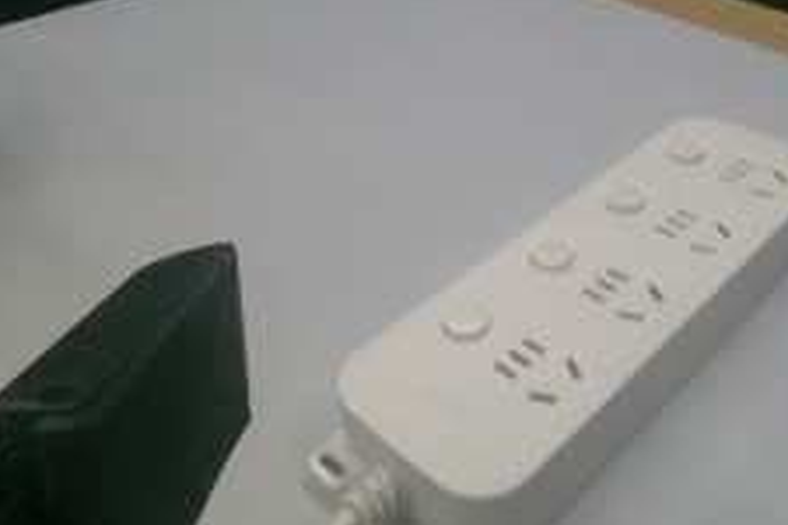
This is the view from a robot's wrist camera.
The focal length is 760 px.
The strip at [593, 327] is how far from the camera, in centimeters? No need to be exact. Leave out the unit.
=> 23
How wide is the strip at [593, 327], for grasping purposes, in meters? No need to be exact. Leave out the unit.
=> 0.07
